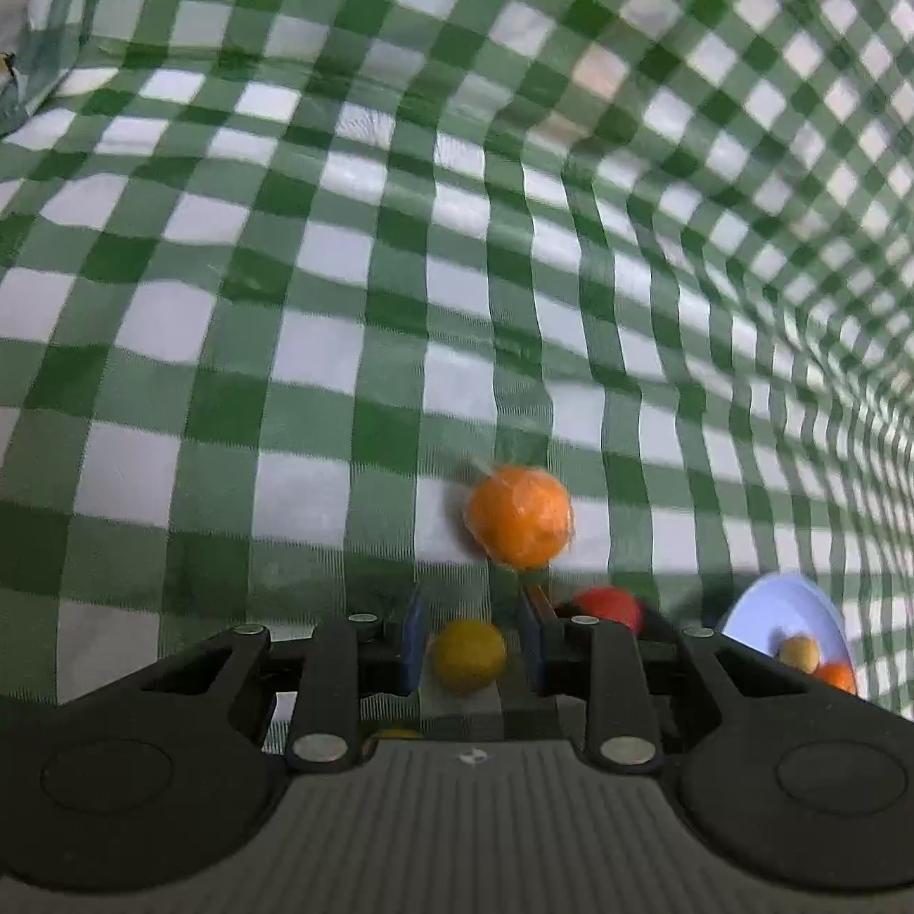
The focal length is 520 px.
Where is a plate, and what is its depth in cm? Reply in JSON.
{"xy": [782, 604], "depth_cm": 26.3}
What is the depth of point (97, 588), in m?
0.121
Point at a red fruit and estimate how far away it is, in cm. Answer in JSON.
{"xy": [614, 604], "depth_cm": 18.7}
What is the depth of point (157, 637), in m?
0.127
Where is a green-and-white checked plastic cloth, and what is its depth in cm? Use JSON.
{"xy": [720, 264], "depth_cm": 40.1}
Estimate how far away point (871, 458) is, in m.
0.479
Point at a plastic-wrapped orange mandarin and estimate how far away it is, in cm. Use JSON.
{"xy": [520, 515], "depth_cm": 18.0}
